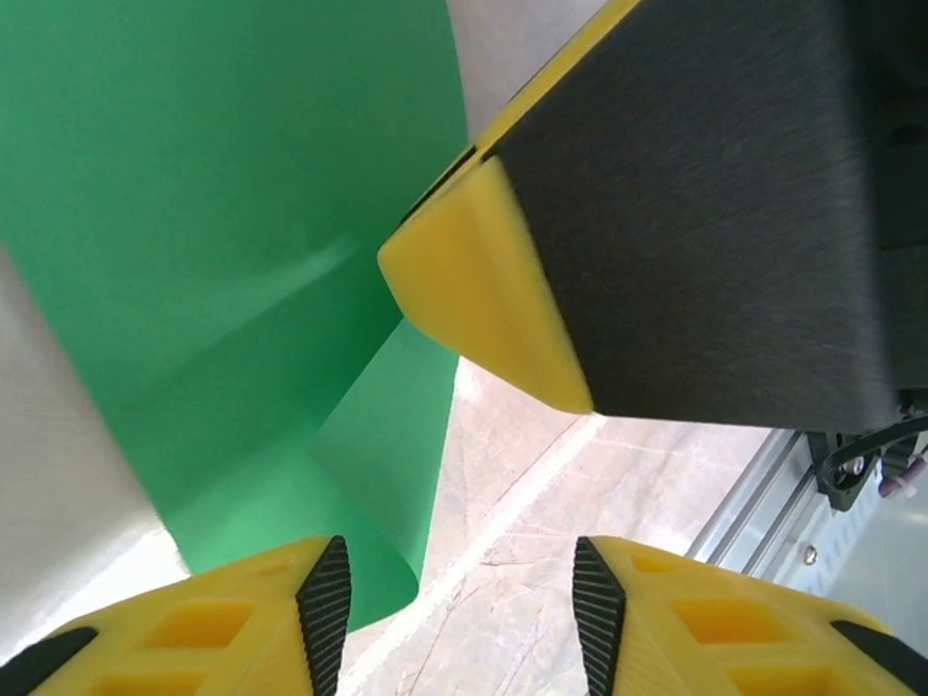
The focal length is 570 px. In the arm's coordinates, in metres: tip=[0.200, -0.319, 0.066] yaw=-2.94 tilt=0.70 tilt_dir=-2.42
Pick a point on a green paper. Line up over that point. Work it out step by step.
Green paper: at (213, 160)
Going straight down, the gripper lands at: (336, 483)
Offset right in the image ≈ -0.023 m
Offset up in the image ≈ 0.069 m
Image right, in the arm's axes = (cos(yaw), sin(yaw)) = (cos(-2.94), sin(-2.94)) = (-0.980, -0.200)
Image up, in the arm's axes = (-sin(yaw), cos(yaw)) = (0.200, -0.980)
Move = offset right · image right + offset up · image up = -0.023 · (-0.980, -0.200) + 0.069 · (0.200, -0.980) = (0.036, -0.063) m
Goal = tip + move = (0.200, -0.319) + (0.036, -0.063) = (0.236, -0.382) m
Length of the move = √(0.036² + (-0.063)²) = 0.073 m
Lined up to begin with (within 0.02 m)? 0.073 ≥ 0.02, so no
